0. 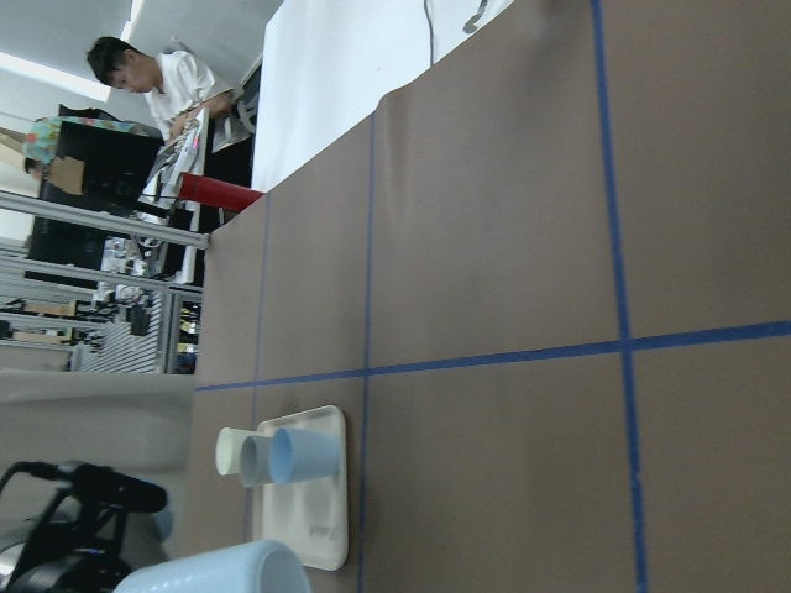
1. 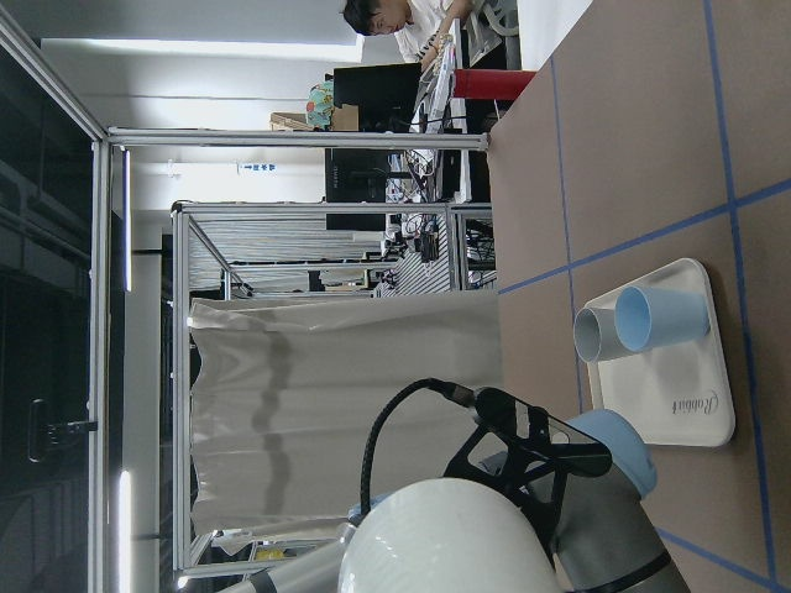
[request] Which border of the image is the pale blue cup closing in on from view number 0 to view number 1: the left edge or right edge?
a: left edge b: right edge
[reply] b: right edge
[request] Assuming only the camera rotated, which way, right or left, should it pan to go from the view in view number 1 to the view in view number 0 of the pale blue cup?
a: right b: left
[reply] a: right
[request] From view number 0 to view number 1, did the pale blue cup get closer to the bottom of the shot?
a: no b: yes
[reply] a: no
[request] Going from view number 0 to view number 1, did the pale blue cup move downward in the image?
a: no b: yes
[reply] a: no
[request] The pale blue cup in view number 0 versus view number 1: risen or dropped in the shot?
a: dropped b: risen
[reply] a: dropped
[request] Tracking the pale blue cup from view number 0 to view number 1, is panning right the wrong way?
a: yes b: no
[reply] b: no
